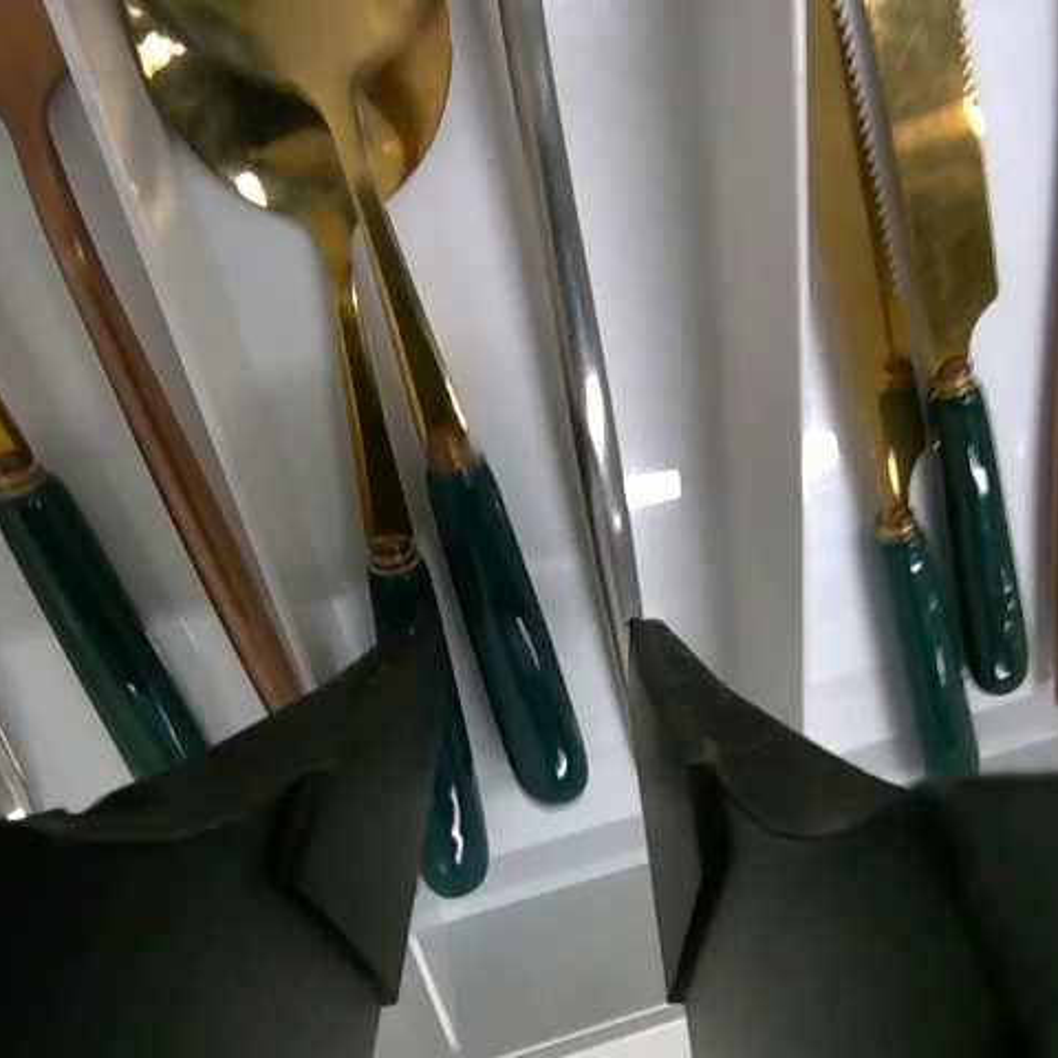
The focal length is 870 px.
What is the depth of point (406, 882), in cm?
11.7
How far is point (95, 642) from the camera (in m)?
0.141
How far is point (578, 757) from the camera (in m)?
0.179
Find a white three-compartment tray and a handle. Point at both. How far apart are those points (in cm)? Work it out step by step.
White three-compartment tray: at (682, 89), depth ≈ 12.7 cm
Handle: at (69, 574), depth ≈ 13.5 cm
Difference across the image ≈ 12.0 cm
Depth difference = 13.5 - 12.7 = 0.8 cm
Total distance = √(difference across the image² + depth difference²) = √(12.0² + 0.8²) = 12.0 cm
